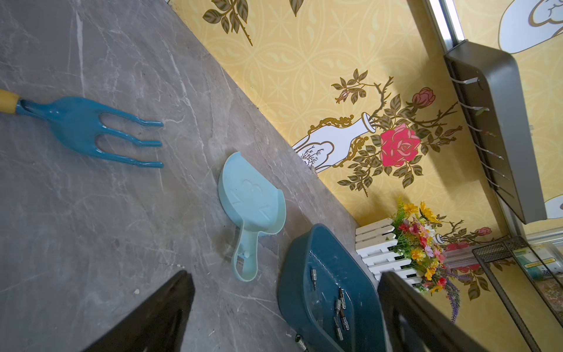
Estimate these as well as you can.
Q: Forward gap along the gripper's pointing direction between gripper tips and the blue garden fork at (79,128), in centimetres? Number only.
A: 13.5
Q: how about the blue garden fork at (79,128), up or down from the gripper axis in the gripper cam?
A: up
Q: Tell me which way, left or right, the TCP should go for the blue garden fork at (79,128).
A: left
